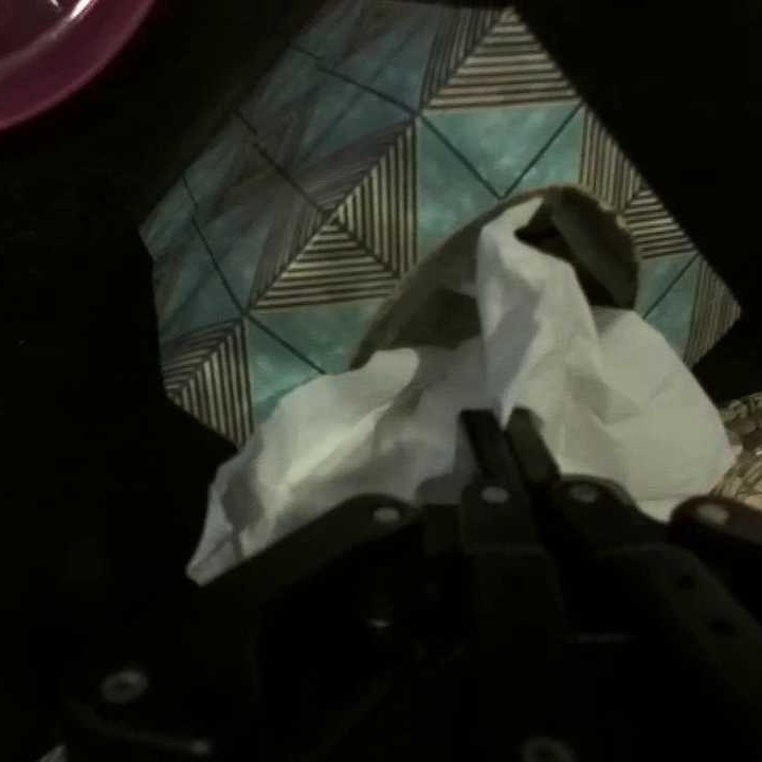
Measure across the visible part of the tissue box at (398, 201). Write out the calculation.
True size ≈ 13.6 cm
Opposite edges: (147, 247), (628, 160)
Apparent size = √((628 − 147)² + (247 − 160)²) = 489 px
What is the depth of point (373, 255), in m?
0.167
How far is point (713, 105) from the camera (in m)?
0.323
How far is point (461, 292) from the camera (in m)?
0.180
